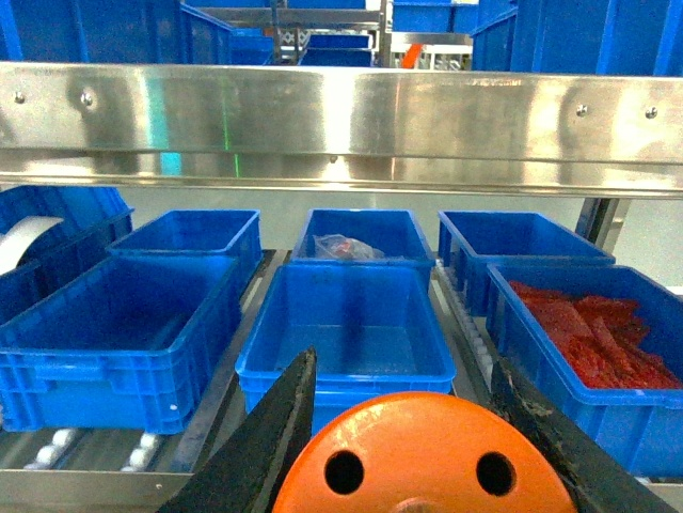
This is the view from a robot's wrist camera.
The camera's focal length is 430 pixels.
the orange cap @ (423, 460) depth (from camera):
0.063 m.
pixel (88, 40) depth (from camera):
0.433 m.
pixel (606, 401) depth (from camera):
0.585 m.
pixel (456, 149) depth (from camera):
0.367 m.
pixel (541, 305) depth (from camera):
0.980 m.
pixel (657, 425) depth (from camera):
0.618 m.
